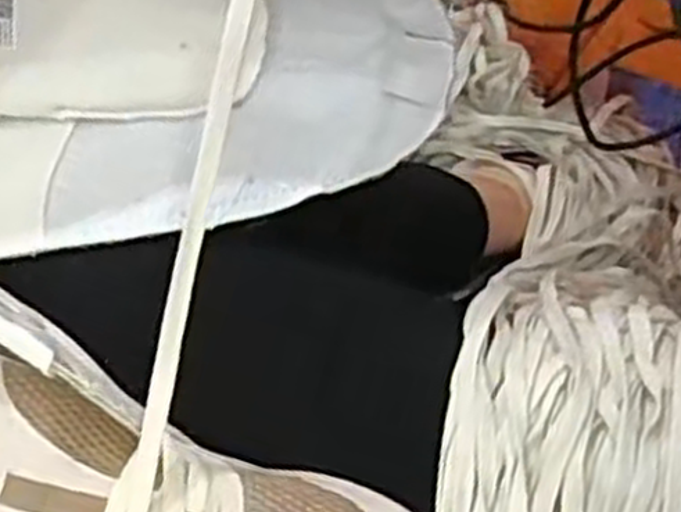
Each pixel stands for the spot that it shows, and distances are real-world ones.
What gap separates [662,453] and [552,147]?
13.26 inches

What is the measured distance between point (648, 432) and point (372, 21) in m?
0.209

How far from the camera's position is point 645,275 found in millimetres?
701

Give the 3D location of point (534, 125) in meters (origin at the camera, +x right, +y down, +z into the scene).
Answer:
(0.134, -0.091, 0.733)

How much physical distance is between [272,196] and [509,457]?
148 mm

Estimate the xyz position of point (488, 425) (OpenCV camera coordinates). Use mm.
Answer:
(57, 65, 412)

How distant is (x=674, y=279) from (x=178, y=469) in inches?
18.46

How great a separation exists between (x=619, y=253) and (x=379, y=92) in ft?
0.850

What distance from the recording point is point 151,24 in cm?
45.8

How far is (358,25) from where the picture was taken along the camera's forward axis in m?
0.471

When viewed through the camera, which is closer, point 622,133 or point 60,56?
point 60,56

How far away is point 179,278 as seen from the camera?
379mm

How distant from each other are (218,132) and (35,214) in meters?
0.109

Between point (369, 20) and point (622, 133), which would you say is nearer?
point (369, 20)

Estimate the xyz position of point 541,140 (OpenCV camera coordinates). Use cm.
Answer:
(13.6, -7.9, 71.9)

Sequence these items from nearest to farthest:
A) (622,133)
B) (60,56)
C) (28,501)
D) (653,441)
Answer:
(28,501) < (653,441) < (60,56) < (622,133)

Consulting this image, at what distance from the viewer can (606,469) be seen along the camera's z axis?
395 millimetres

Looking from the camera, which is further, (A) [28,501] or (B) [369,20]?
(B) [369,20]

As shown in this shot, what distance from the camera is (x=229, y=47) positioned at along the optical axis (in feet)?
1.214

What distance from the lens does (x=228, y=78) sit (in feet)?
1.229

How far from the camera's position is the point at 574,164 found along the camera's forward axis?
2.279 ft

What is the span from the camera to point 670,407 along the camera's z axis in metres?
0.411

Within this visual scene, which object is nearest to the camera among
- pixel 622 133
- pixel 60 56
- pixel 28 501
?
pixel 28 501
